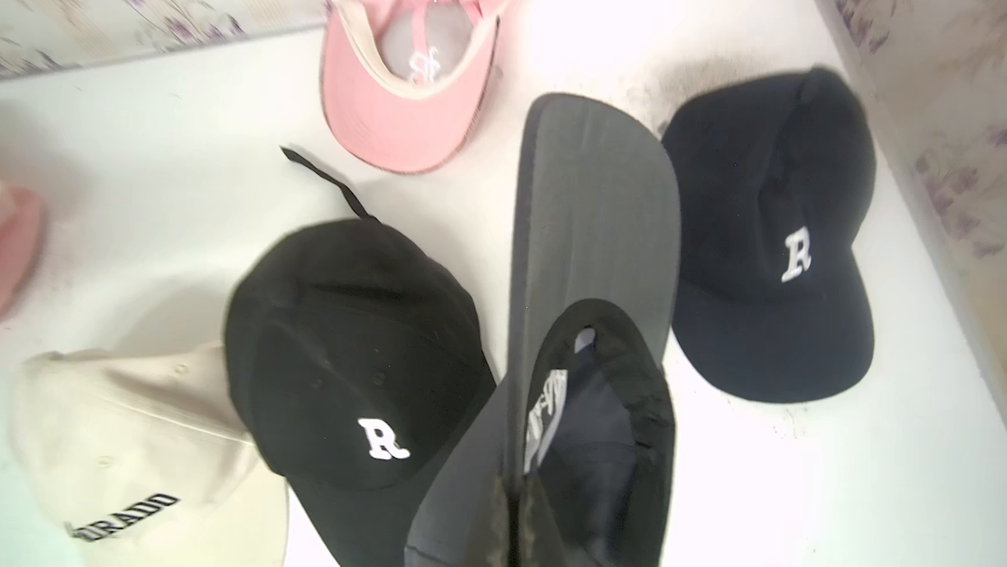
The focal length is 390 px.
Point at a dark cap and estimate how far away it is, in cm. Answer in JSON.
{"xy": [769, 144], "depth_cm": 25.3}
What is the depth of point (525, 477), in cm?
9.1
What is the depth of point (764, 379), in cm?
31.6
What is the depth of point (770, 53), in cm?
41.5
